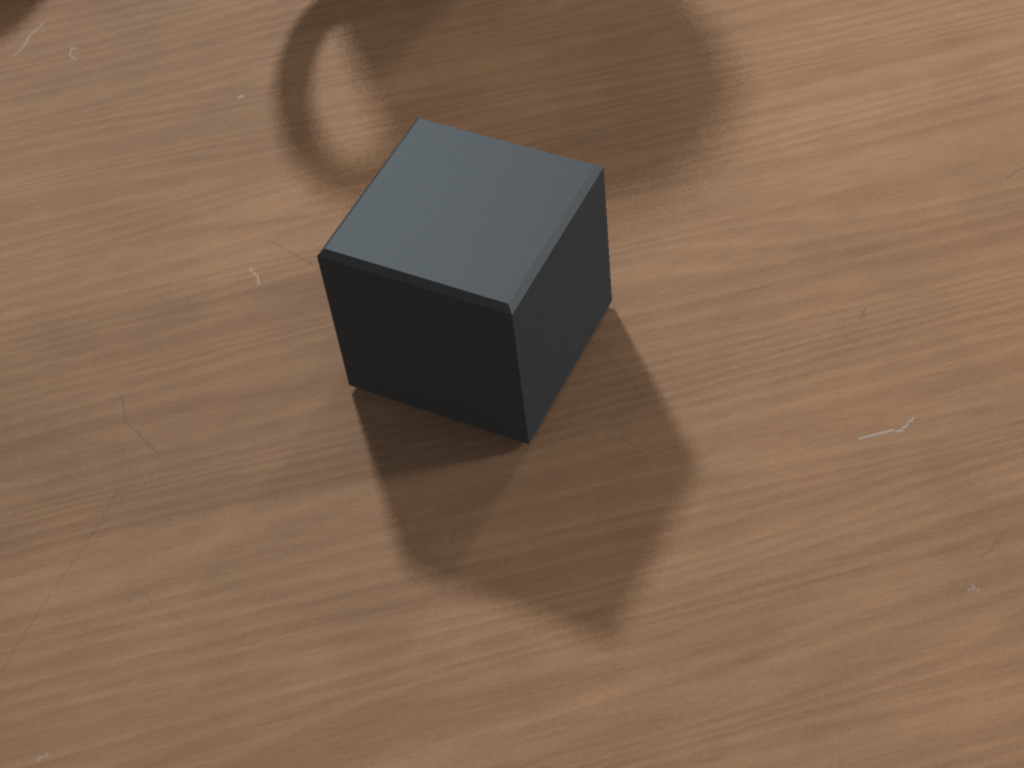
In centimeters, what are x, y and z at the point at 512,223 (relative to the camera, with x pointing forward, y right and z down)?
(38.4, 0.0, -3.5)

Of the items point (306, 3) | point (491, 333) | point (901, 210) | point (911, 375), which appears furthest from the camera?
point (306, 3)

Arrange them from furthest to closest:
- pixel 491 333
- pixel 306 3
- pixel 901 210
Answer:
pixel 306 3 → pixel 901 210 → pixel 491 333

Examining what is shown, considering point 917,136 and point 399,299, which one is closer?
point 399,299

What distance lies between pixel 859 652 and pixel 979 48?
0.196m

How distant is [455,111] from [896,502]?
17.1 centimetres

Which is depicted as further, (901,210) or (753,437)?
(901,210)

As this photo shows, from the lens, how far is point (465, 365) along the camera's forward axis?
0.391m

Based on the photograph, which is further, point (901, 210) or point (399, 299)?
point (901, 210)

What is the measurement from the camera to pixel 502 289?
372 mm

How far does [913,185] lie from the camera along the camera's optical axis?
44.8 cm

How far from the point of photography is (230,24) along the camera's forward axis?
51.4cm

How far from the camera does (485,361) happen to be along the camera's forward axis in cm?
38.7

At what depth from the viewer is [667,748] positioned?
35.3 centimetres

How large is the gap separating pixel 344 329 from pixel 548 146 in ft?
0.318

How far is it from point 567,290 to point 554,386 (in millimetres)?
25

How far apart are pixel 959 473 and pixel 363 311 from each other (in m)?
0.138

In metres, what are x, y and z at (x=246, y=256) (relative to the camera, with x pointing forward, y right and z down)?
(0.453, -0.069, -0.033)

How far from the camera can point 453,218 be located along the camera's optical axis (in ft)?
1.270

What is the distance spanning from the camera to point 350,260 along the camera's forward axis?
0.382 meters

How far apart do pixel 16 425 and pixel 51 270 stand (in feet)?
0.168

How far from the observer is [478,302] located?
372 millimetres

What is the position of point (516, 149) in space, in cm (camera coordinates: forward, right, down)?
(39.9, 0.1, -5.4)
